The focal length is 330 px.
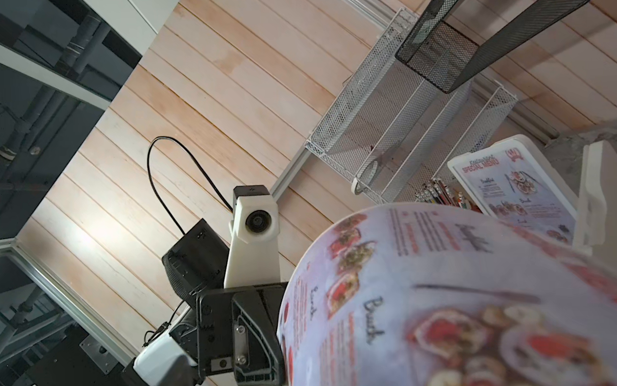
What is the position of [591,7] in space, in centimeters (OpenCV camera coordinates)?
(44.1, -27.3, 56.1)

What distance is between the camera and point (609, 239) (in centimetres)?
24.0

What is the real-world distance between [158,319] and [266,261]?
0.78 meters

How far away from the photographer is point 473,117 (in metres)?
0.77

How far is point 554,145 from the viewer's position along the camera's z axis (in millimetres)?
759

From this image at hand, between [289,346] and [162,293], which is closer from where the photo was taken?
[289,346]

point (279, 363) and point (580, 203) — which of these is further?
point (580, 203)

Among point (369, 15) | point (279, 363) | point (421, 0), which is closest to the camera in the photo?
point (279, 363)

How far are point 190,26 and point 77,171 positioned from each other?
0.50m

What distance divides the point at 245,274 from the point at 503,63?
30.64 inches

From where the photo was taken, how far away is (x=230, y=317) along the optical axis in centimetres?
25.6

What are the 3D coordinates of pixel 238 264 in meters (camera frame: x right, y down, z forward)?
(-0.058, 0.053, 0.257)

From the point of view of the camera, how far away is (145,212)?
2.860 feet

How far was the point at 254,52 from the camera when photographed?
2.833 feet

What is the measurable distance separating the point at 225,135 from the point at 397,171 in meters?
0.46

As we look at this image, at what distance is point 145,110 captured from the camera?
2.845ft

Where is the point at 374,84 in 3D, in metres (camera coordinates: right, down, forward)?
(0.150, -0.239, 0.789)

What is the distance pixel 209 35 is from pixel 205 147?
28.7 cm

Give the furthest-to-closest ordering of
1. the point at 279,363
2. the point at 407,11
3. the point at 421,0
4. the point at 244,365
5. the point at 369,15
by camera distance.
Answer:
the point at 369,15
the point at 407,11
the point at 421,0
the point at 244,365
the point at 279,363

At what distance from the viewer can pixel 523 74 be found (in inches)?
29.96

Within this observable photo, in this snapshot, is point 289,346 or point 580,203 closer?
point 289,346

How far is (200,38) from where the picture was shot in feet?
2.83

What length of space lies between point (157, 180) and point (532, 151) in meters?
0.83
